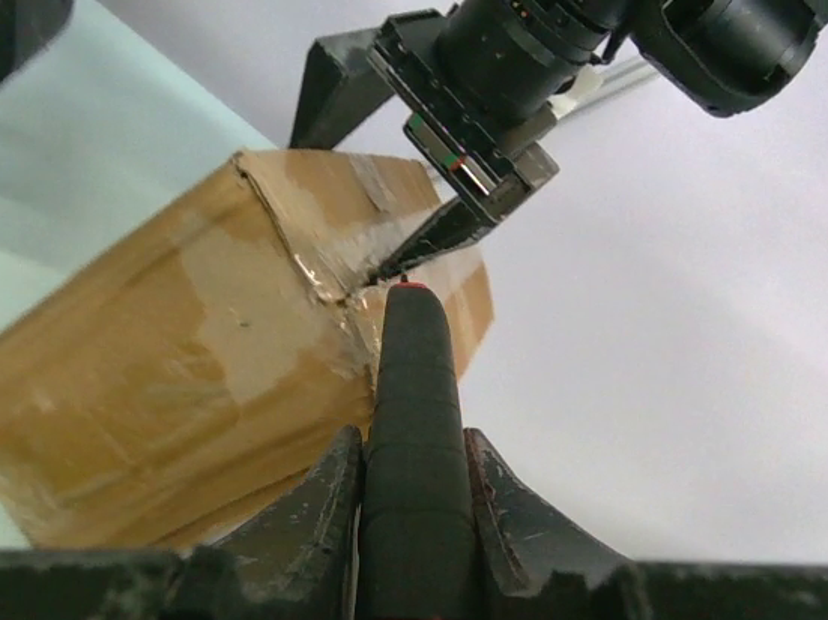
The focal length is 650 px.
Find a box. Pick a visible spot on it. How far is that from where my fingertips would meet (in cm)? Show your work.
Where the fingertips would meet: at (411, 439), depth ≈ 14.9 cm
Box: at (149, 409), depth ≈ 27.5 cm
Ahead = object depth - fingertip depth = 27.5 - 14.9 = 12.6 cm
Right of the fingertips ≈ -11.2 cm
Down from the fingertips ≈ 0.2 cm
Total distance = sqrt(ahead^2 + right^2 + down^2) = sqrt(12.6^2 + (-11.2)^2 + 0.2^2) = 16.9 cm
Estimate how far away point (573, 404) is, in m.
0.900
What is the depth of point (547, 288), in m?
0.942
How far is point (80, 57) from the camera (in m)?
0.501
